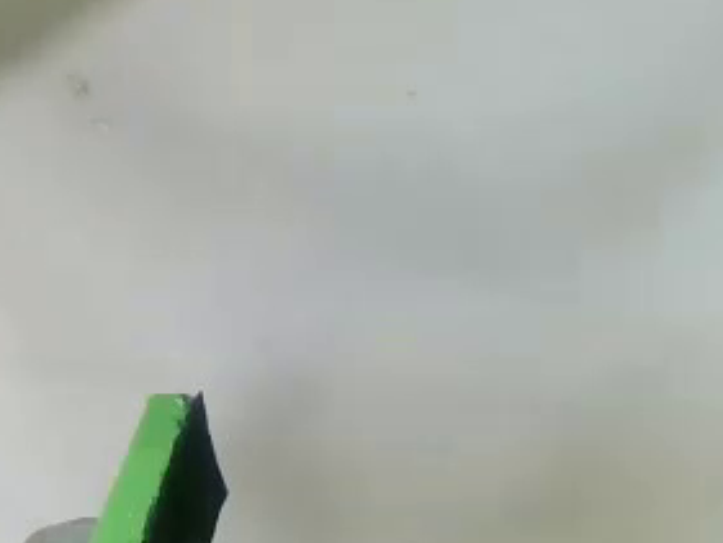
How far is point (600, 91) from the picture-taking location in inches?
8.91

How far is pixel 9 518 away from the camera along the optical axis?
26.7cm

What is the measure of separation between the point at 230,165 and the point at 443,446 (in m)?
0.093

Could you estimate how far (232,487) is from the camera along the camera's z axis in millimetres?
250

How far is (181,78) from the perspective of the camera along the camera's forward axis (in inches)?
9.88

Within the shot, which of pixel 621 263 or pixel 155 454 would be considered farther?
pixel 621 263

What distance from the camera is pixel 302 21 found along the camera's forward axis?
24.3 centimetres

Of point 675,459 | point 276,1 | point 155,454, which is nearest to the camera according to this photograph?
point 155,454

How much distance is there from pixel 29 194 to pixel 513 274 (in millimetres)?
140

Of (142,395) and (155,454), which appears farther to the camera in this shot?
(142,395)

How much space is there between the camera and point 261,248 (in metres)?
0.247

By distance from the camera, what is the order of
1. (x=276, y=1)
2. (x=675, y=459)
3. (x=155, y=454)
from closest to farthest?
(x=155, y=454)
(x=675, y=459)
(x=276, y=1)

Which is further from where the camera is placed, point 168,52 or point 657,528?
point 168,52

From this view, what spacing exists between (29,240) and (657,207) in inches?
6.89

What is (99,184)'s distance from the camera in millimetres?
257

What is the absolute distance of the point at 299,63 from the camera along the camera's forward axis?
0.799 ft

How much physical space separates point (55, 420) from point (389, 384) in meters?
0.100

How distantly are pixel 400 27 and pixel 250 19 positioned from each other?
42mm

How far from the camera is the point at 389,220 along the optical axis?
0.239m

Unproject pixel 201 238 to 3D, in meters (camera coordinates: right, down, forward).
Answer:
(-0.043, -0.009, 0.250)

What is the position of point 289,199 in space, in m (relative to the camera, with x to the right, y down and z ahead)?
(-0.019, -0.019, 0.245)

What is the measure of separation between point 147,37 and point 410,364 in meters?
0.116

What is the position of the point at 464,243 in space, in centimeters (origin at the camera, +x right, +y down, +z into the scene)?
(2.6, -0.7, 23.5)
